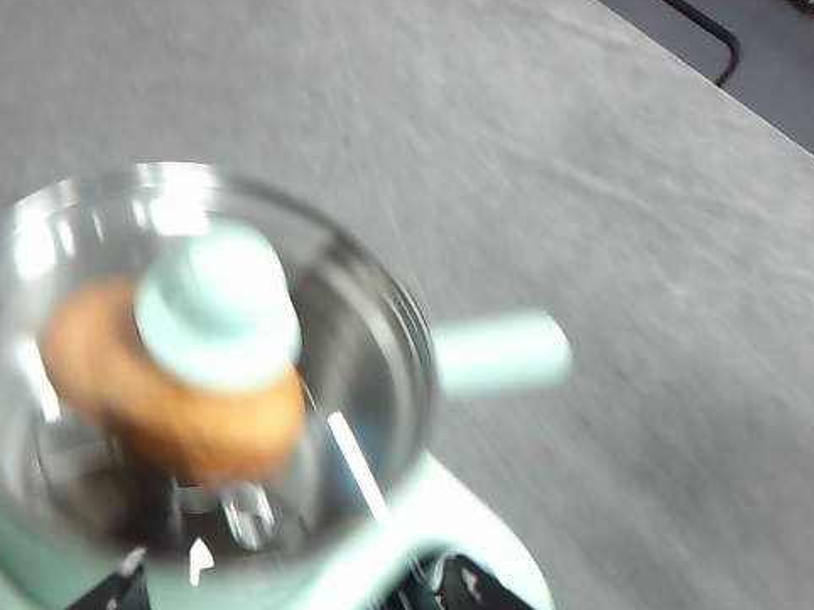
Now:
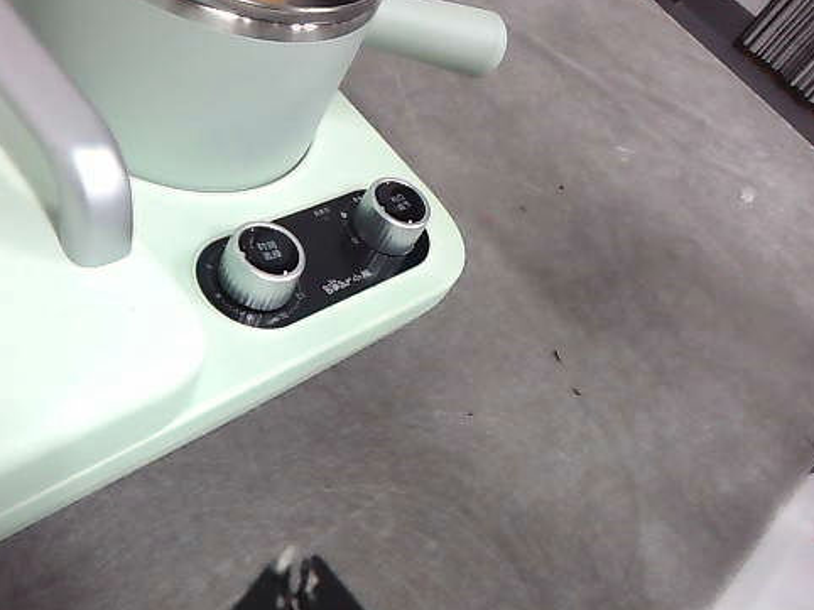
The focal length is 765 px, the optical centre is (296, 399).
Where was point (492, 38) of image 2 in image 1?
[546, 350]
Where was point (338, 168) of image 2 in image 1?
[388, 529]
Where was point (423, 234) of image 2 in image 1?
hidden
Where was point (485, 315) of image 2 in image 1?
[569, 599]
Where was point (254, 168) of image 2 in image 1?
[297, 598]
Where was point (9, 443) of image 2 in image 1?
out of view
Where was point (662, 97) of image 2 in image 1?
[708, 195]
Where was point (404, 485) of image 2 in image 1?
out of view
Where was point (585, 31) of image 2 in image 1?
[609, 130]
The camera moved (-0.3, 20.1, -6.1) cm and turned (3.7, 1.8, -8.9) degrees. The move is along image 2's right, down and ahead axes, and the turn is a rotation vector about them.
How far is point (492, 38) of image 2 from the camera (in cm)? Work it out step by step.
Match in image 1: (546, 350)
Lens distortion: small
With the camera's turn undone = (546, 350) rotated by (-3.7, -1.8, 8.9) degrees = (520, 437)
Parallax in y = 437 − 38 = 399 px
Pixels from centre = 437 − 399 = 38 px
Depth = (focal length × move down − pixels from centre × move ahead) ÷ parallax = (765 × 20.1 − 38 × (-6.1)) ÷ 399 = (15376.5 − (-231.8)) ÷ 399 = 15608.3 ÷ 399 = 39.1 cm
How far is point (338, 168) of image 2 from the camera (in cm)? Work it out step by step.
Match in image 1: (388, 529)
Lens distortion: small
With the camera's turn undone = (388, 529) rotated by (-3.7, -1.8, 8.9) degrees = (340, 591)
Parallax in y = 591 − 168 = 423 px
Pixels from centre = 591 − 399 = 192 px
Depth = (focal length × move down − pixels from centre × move ahead) ÷ parallax = (765 × 20.1 − 192 × (-6.1)) ÷ 423 = (15376.5 − (-1171.2)) ÷ 423 = 16547.7 ÷ 423 = 39.1 cm
